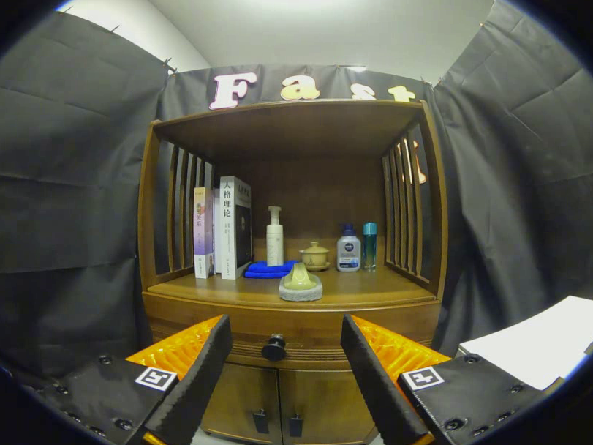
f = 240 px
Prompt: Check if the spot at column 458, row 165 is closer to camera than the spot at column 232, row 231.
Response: No

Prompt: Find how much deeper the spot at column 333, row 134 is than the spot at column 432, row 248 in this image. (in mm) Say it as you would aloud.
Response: One hundred sixty millimetres

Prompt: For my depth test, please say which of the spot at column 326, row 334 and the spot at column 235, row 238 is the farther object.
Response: The spot at column 235, row 238

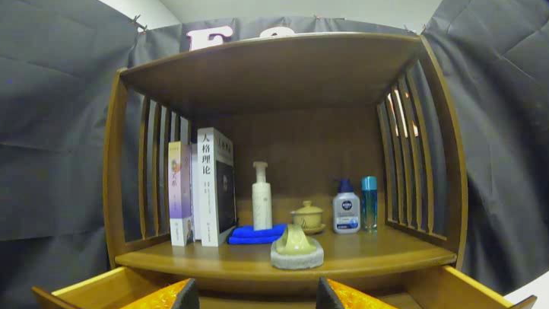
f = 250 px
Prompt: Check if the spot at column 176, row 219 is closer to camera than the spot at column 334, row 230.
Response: Yes

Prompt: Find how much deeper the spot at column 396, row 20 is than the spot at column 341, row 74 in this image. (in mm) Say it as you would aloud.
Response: One thousand three hundred fifty-eight millimetres

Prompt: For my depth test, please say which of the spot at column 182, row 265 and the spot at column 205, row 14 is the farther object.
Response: The spot at column 205, row 14

